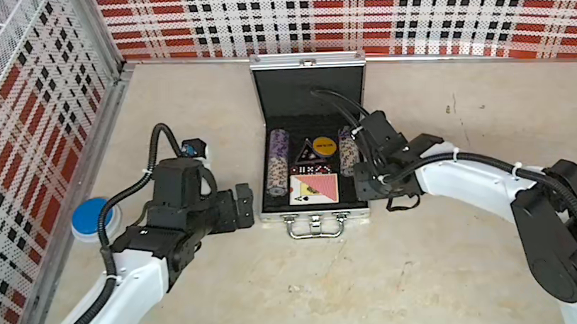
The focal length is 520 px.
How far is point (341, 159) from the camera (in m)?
1.017
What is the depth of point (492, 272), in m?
0.909
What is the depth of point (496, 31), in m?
1.235
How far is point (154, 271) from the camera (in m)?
0.572
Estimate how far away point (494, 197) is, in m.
0.591
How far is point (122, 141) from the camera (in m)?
1.114
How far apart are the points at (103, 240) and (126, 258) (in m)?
0.096
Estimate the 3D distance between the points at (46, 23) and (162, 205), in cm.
56.3
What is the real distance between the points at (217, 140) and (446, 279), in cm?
53.8
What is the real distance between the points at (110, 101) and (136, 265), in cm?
73.9
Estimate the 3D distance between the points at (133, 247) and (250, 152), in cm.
47.0
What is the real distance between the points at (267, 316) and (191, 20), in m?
0.675
